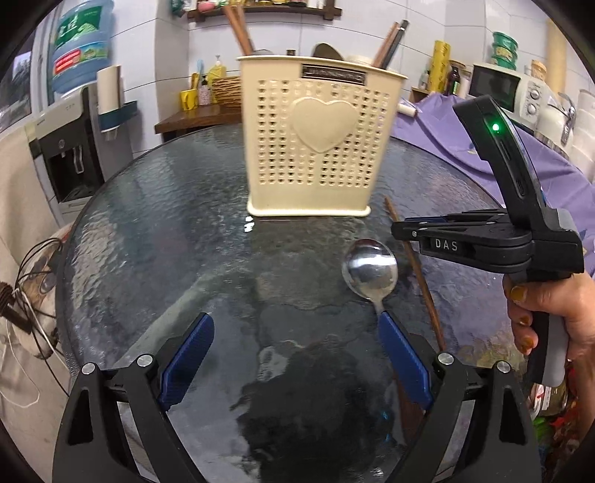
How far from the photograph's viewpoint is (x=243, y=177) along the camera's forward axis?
300mm

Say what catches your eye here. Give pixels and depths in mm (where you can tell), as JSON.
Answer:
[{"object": "round glass table", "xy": [156, 230]}, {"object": "metal spoon", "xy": [369, 271], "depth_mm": 161}, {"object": "water dispenser", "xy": [70, 148]}, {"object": "microwave", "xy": [501, 88]}, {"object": "cream perforated utensil holder", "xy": [319, 137], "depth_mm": 176}]

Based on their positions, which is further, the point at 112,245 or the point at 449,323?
the point at 112,245

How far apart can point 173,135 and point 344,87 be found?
88.0cm

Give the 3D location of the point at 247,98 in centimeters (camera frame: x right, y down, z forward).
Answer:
(-3.8, -11.8, 14.7)

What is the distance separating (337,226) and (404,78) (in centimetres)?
15.9

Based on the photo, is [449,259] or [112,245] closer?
[449,259]

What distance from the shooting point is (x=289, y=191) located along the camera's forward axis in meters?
0.217

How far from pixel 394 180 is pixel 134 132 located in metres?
0.998

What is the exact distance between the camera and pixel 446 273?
0.615 feet

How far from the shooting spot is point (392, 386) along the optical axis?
0.380ft

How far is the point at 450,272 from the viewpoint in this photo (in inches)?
7.43

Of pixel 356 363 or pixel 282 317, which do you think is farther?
pixel 282 317

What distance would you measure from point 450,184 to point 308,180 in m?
0.326

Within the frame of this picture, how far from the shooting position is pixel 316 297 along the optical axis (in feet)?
0.542

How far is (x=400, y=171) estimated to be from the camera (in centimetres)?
36.2

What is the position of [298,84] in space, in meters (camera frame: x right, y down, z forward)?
(0.001, -0.128, 0.143)

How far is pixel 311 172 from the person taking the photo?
202 mm
